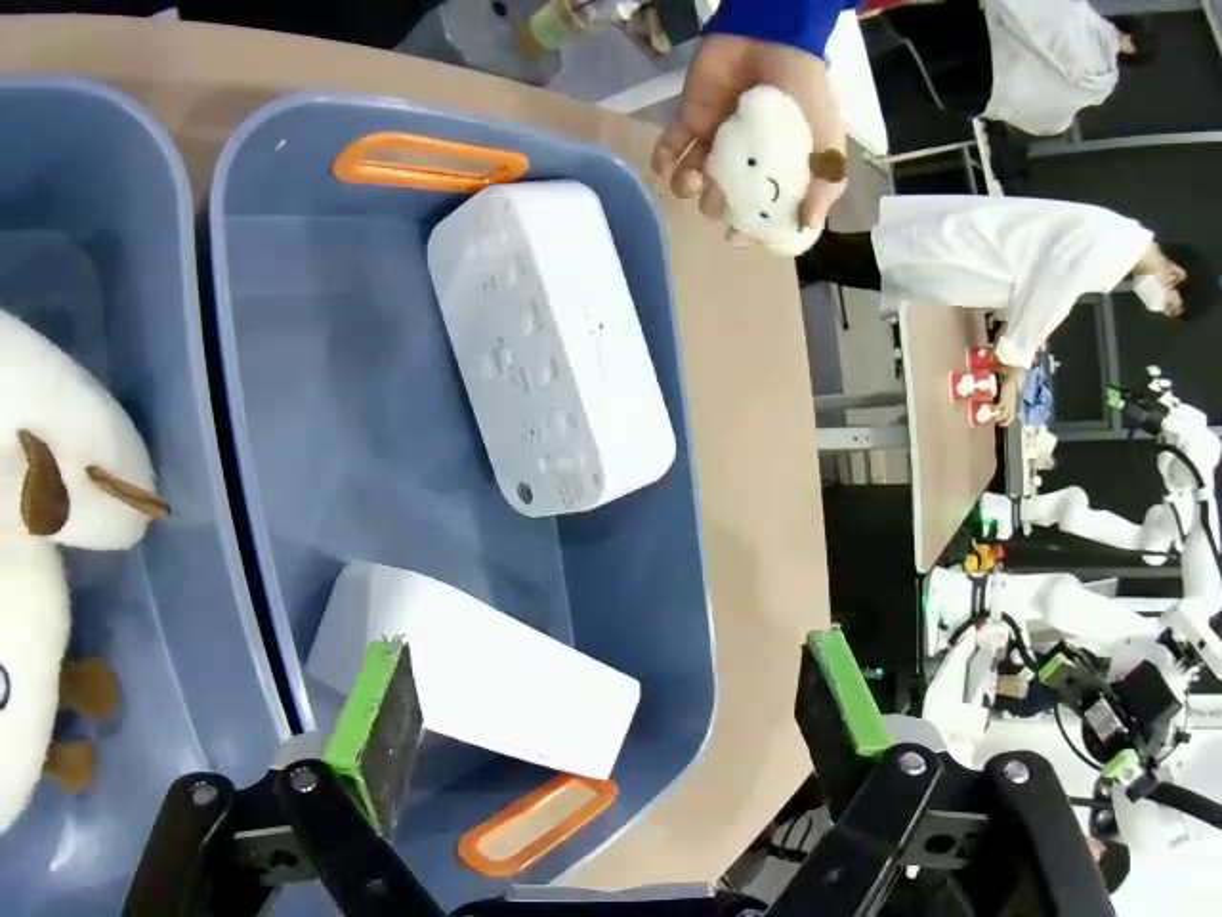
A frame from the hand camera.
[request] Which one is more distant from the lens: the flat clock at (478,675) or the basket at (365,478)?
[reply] The basket is further.
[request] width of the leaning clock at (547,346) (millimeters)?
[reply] About 82 millimeters.
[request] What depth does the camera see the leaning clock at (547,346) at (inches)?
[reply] The camera is 10.5 inches from the leaning clock at (547,346).
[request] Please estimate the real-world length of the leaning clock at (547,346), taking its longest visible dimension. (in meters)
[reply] 0.134 meters.
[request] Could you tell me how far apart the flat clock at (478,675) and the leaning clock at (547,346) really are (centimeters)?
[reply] 12.6 centimeters
